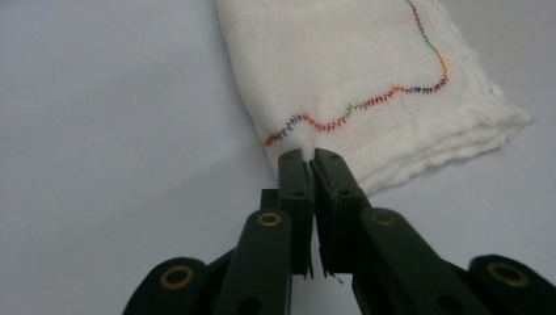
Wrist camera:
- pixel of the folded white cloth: (x=366, y=84)
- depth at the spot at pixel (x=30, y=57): 132 mm
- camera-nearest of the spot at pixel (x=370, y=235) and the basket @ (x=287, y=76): not in this picture
